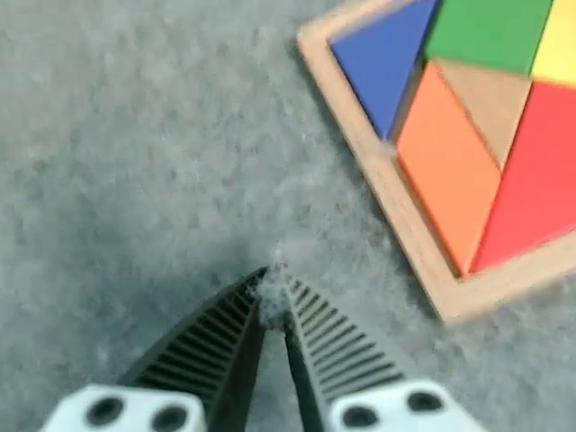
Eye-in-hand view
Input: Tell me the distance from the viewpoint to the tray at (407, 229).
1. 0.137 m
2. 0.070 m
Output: 1. 0.137 m
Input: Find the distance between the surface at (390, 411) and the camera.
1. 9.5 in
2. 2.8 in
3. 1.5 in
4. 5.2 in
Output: 2. 2.8 in
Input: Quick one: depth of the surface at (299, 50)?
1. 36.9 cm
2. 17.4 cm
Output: 2. 17.4 cm
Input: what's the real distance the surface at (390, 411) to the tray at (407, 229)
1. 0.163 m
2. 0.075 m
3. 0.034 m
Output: 2. 0.075 m
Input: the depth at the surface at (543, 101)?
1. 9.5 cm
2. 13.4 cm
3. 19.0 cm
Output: 2. 13.4 cm
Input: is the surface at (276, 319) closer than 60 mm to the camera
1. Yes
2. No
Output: 2. No
